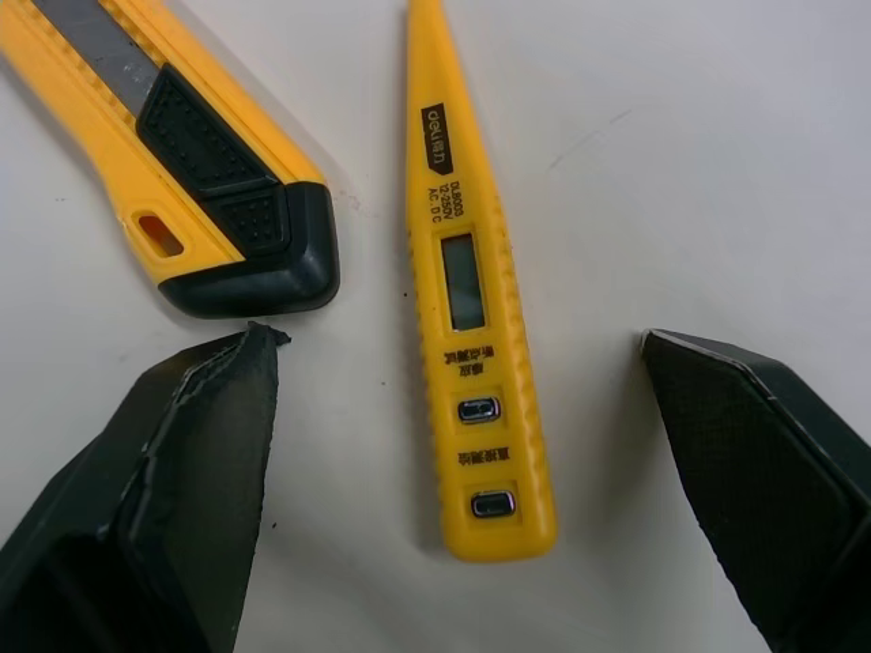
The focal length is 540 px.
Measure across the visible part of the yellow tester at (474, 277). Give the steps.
True size ≈ 1.8 cm
Endpoints: (417, 286), (514, 272)
Apparent size = sqrt((514 - 417)^2 + (286 - 272)^2) = 98 px
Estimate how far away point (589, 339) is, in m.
0.11
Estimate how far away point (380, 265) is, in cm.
11.0
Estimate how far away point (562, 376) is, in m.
0.10
